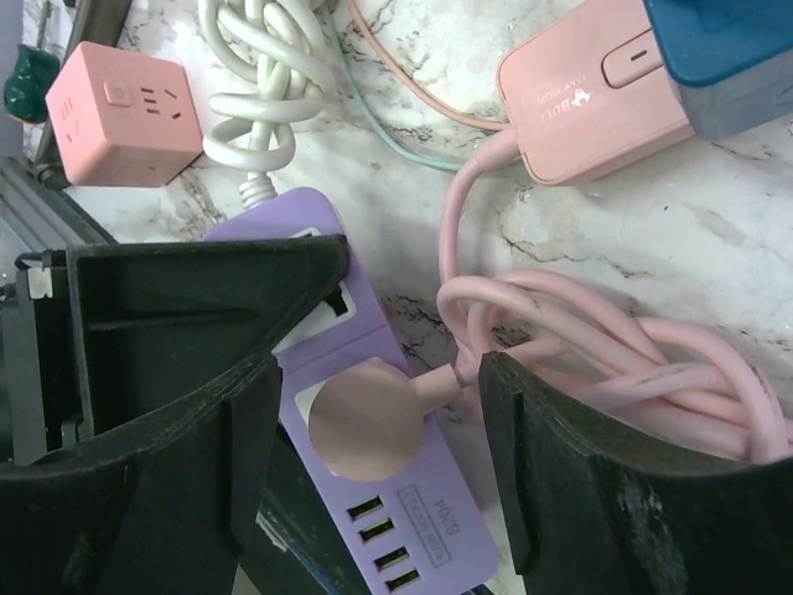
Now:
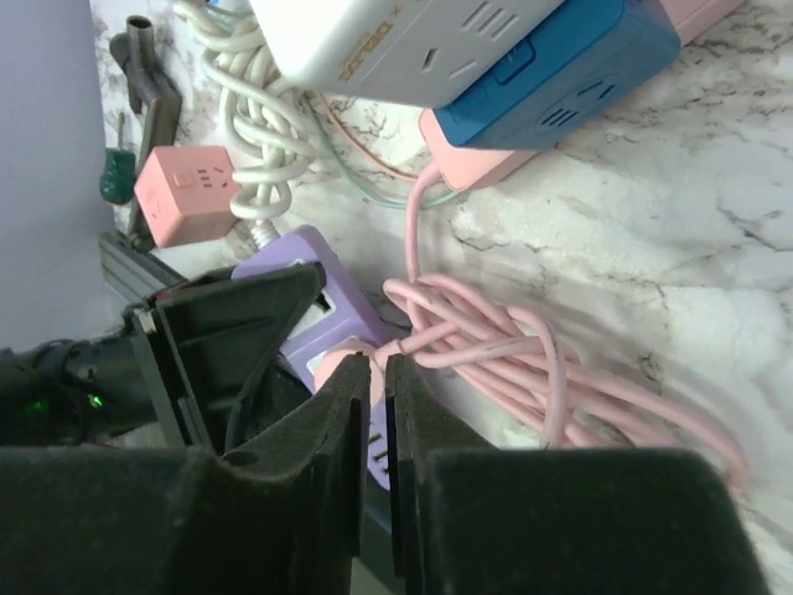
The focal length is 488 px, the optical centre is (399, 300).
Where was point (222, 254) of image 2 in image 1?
[159, 209]
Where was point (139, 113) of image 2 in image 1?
[72, 6]
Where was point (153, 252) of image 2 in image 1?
[68, 191]
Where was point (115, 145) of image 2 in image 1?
[34, 44]
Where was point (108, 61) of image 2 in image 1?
out of view
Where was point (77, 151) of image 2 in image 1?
out of view
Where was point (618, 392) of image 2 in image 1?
hidden
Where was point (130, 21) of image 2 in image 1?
out of view
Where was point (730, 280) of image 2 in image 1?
out of view
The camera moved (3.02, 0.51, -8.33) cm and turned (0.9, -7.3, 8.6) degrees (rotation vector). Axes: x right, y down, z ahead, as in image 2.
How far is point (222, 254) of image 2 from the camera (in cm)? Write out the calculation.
Match in image 1: (159, 209)
Lens distortion: small
With the camera's turn undone = (159, 209) rotated by (-0.9, 7.3, -8.6) degrees = (223, 252)
Parallax in y = 252 - 254 = -2 px, too small to triangulate
Estimated depth ≈ 44.9 cm
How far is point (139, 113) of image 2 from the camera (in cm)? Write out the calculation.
Match in image 1: (72, 6)
Lens distortion: small
With the camera's turn undone = (72, 6) rotated by (-0.9, 7.3, -8.6) degrees = (122, 81)
Parallax in y = 81 - 113 = -32 px
Pixels from centre = 81 - 300 = -219 px
Depth = (focal length · move down - pixels from centre · move ahead) / parallax = (488 · 0.51 - (-219) · (-8.33)) / (-32) = (248.88 - 1824.27) / (-32) = -1575.39 / (-32) = 49.2 cm
